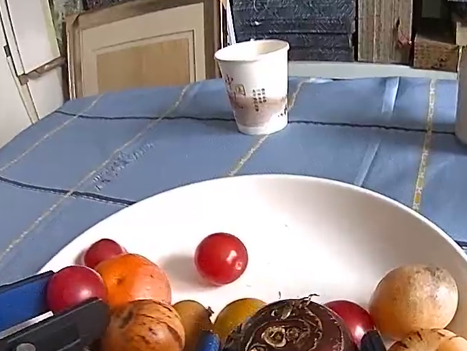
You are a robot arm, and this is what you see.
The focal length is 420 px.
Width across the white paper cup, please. 2.3 in.
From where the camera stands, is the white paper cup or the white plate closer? The white plate.
